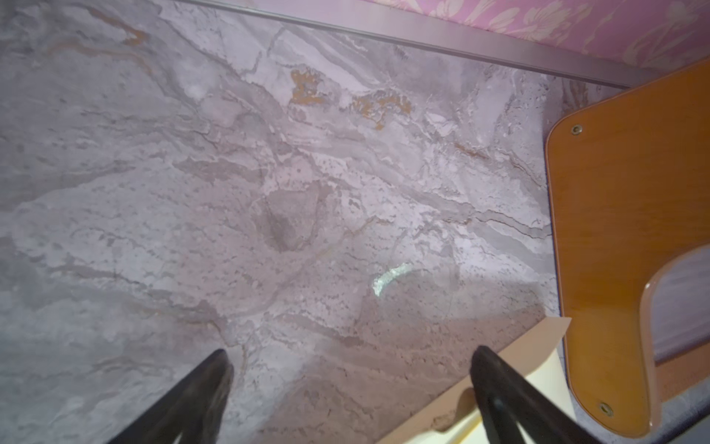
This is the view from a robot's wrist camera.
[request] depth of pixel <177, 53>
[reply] About 4.4in from the camera.
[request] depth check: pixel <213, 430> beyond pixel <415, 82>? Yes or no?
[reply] no
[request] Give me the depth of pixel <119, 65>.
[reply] Approximately 4.1in.
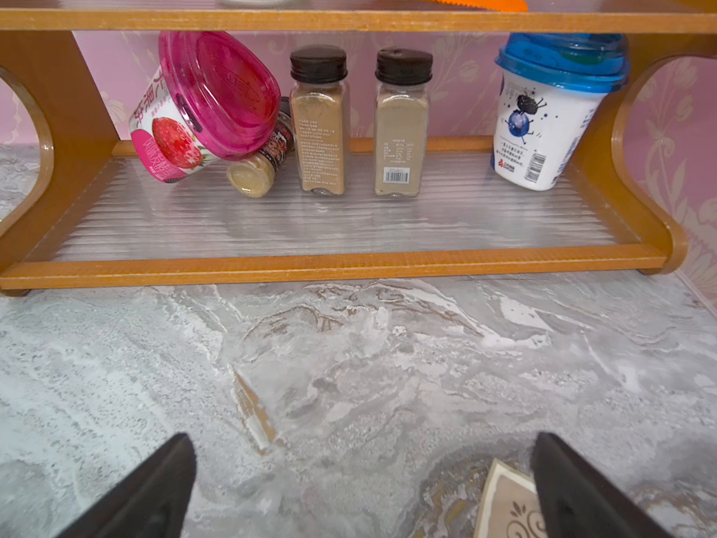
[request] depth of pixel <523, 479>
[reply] About 7.2in from the camera.
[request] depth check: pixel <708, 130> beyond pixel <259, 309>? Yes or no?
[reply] yes
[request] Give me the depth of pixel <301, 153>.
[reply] Approximately 11.3in.
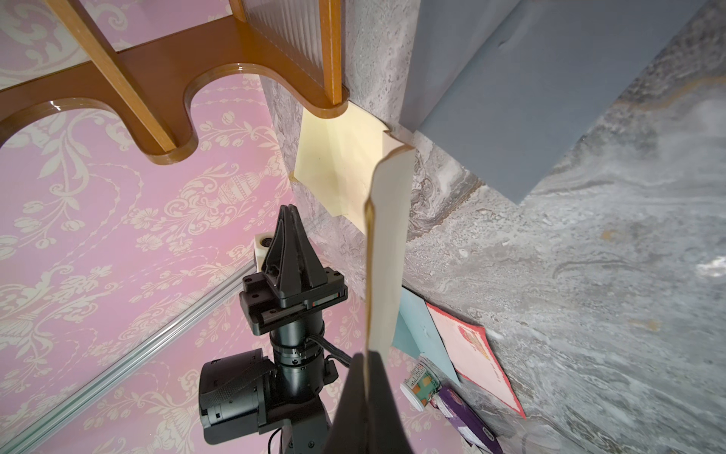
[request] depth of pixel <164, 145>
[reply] About 7.6in from the camera.
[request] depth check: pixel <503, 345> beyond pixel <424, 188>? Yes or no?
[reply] yes
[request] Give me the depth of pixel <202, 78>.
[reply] Approximately 9.7in.
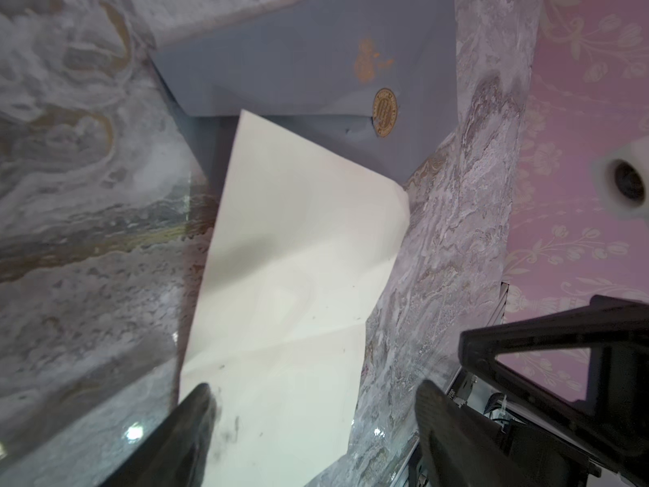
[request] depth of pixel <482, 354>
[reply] About 5.5in from the camera.
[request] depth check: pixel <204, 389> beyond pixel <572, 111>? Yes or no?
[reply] no
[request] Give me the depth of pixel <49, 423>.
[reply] Approximately 3.2in.
